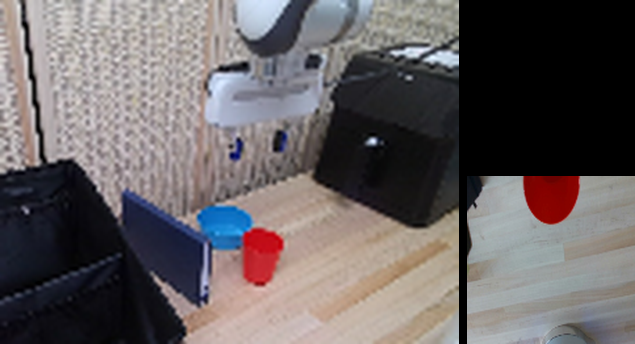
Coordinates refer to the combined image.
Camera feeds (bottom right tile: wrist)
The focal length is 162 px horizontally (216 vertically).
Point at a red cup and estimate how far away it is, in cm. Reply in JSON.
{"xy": [551, 197], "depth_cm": 25.5}
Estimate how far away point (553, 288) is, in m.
0.383
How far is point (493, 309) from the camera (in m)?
0.405
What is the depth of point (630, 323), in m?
0.435
